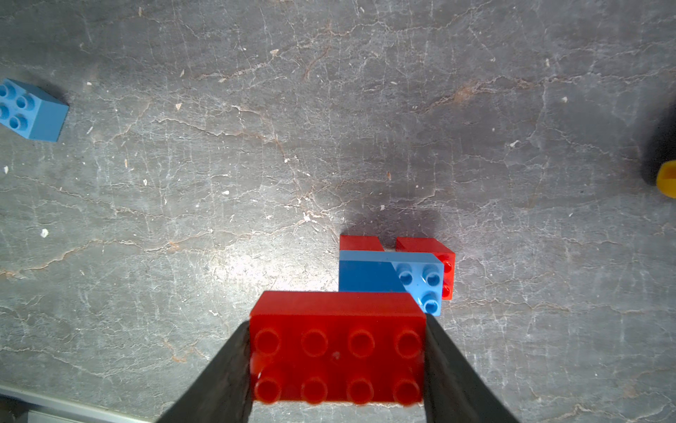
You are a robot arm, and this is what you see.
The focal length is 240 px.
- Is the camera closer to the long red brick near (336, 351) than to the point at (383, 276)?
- Yes
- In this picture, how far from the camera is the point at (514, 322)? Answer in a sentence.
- It's roughly 20.8 cm from the lens.
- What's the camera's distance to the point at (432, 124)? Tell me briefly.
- Looks like 19.2 cm.
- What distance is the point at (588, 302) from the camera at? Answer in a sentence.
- I'd say 20.4 cm.
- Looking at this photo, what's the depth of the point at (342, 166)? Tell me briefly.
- Roughly 19.8 cm.
